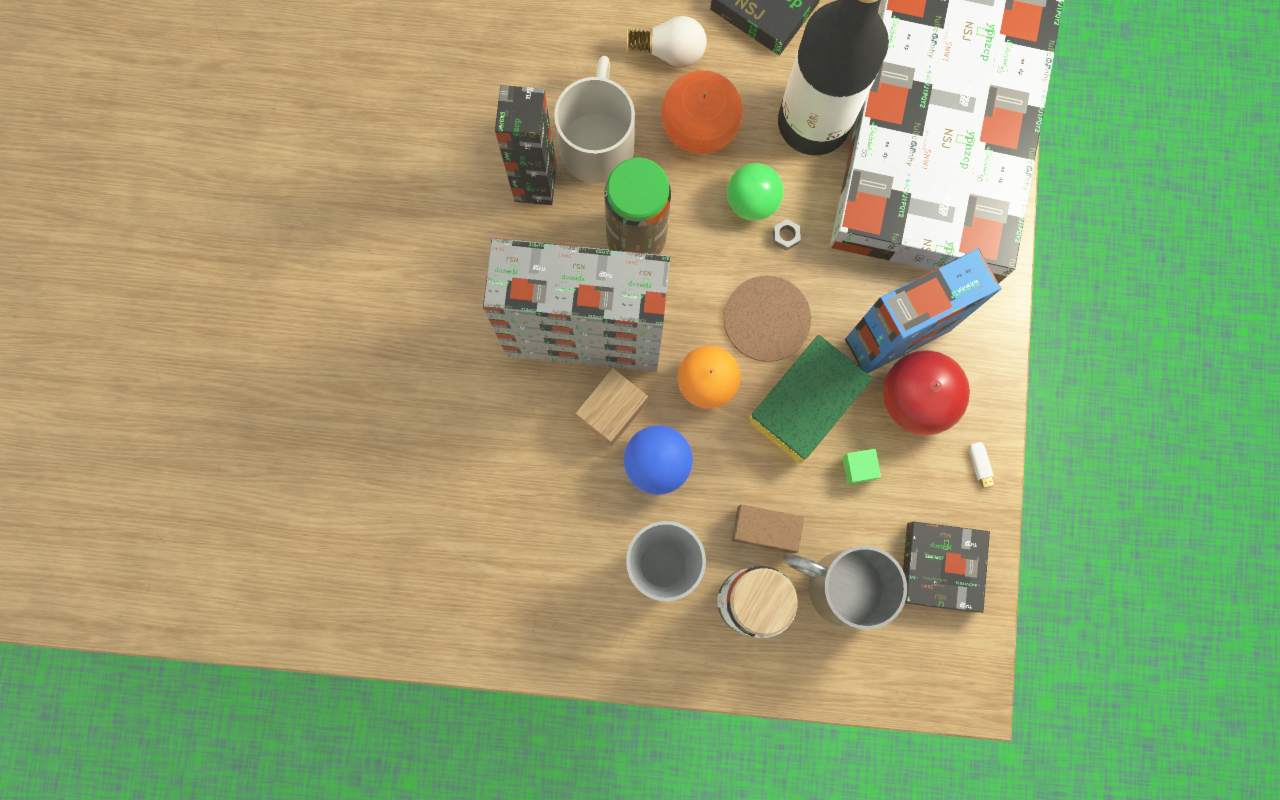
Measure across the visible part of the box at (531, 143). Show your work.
Actual span ≈ 4.9 cm
Edges: (500, 149), (552, 140)
Apparent span = √((552 - 500)² + (149 - 140)²) = 53 px
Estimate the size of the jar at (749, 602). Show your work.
Actual span ≈ 7.4 cm
Edges: (717, 602), (797, 602)
Apparent span = 797 - 717 = 80 px
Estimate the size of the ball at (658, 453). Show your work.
Actual span ≈ 6.5 cm
Edges: (658, 425), (658, 494)
Apparent span = 494 - 425 = 69 px
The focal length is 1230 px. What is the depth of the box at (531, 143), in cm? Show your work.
Distance from the camera = focal length · actual span / apparent span = 1230 · 4.9 / 53 = 113.7 cm
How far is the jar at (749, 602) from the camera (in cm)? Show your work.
Distance from the camera = focal length · actual span / apparent span = 1230 · 7.4 / 80 = 113.8 cm
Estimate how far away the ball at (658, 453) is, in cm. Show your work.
Distance from the camera = focal length · actual span / apparent span = 1230 · 6.5 / 69 = 115.9 cm
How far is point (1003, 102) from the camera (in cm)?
121.9
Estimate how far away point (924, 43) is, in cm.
122.8
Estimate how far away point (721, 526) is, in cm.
120.6
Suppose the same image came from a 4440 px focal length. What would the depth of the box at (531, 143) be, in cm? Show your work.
Distance from the camera = focal length · actual span / apparent span = 4440 · 4.9 / 53 = 410.5 cm
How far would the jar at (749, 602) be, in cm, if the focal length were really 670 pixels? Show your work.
Distance from the camera = focal length · actual span / apparent span = 670 · 7.4 / 80 = 62.0 cm
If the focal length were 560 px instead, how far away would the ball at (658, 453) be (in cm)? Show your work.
Distance from the camera = focal length · actual span / apparent span = 560 · 6.5 / 69 = 52.8 cm
